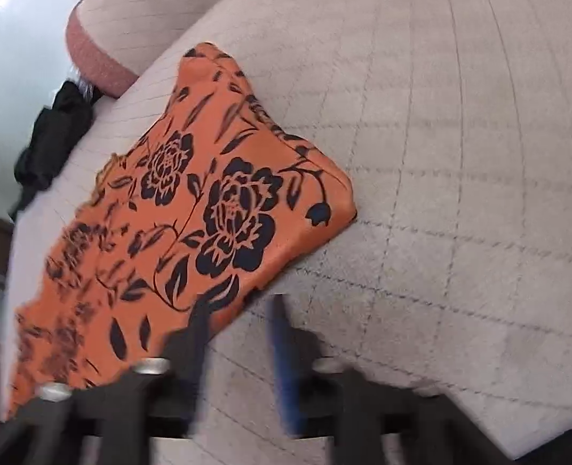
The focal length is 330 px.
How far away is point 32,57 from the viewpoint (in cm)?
60.9

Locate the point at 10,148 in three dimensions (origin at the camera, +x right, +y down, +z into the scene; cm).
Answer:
(-93.3, -28.1, 81.9)

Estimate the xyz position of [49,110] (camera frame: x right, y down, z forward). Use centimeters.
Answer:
(-52.3, -27.3, 57.0)

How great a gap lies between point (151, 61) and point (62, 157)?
0.262 meters

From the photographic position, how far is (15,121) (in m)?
0.747

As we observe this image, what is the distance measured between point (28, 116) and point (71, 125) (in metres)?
0.466

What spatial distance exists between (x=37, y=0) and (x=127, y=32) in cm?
39.3

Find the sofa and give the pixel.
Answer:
(470, 106)

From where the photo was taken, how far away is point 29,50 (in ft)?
1.928

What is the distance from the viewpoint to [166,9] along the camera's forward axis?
17.16 inches

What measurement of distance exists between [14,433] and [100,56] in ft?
2.086

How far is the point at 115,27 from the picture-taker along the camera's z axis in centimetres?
44.6

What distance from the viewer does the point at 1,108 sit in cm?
68.6

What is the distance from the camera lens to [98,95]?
0.580m

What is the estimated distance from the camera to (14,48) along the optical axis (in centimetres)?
55.9
